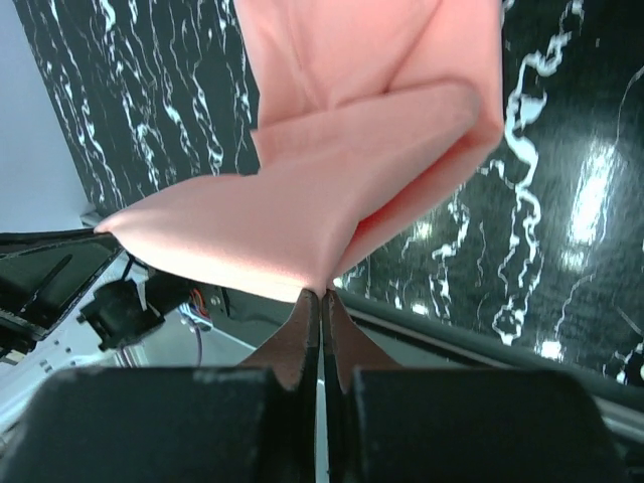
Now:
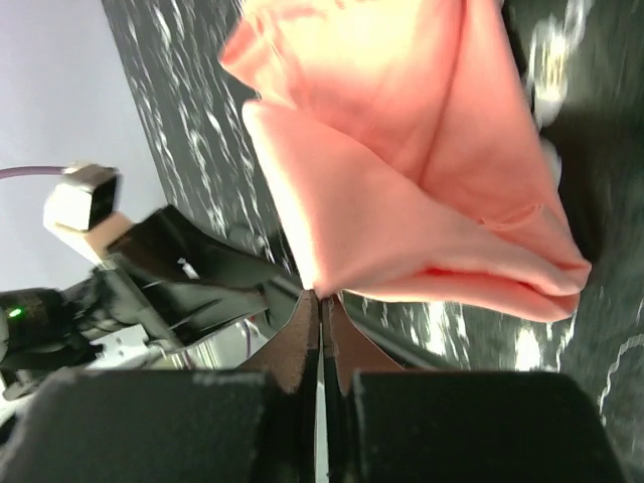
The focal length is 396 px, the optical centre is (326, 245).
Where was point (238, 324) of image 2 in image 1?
[184, 321]
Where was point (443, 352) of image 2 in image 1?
[425, 311]
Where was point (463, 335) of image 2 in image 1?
[445, 293]
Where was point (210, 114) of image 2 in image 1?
[168, 104]
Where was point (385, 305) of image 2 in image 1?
[369, 278]
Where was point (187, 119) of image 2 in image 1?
[132, 109]
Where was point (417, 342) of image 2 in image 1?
[399, 306]
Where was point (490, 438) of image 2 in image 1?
on the gripper
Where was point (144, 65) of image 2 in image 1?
[68, 48]
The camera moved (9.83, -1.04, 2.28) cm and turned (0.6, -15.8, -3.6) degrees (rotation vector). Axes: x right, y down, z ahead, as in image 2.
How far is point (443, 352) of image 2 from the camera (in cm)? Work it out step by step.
Match in image 1: (425, 311)
Lens distortion: small
Without the rotation = (425, 311) rotated by (-0.6, 15.8, 3.6) degrees = (548, 334)
Disparity in x = 548 − 443 = 105 px
Pixels from centre = 548 − 326 = 222 px
Depth = (focal length × move right − pixels from centre × move ahead) / disparity = (396 × 9.83 − 222 × 2.28) / 105 = (3892.68 − 506.16) / 105 = 3386.52 / 105 = 32.3 cm
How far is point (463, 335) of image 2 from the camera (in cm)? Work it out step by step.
Match in image 1: (445, 293)
Lens distortion: small
Without the rotation = (445, 293) rotated by (-0.6, 15.8, 3.6) degrees = (575, 316)
Disparity in x = 575 − 463 = 112 px
Pixels from centre = 575 − 326 = 249 px
Depth = (focal length × move right − pixels from centre × move ahead) / disparity = (396 × 9.83 − 249 × 2.28) / 112 = (3892.68 − 567.72) / 112 = 3324.96 / 112 = 29.7 cm
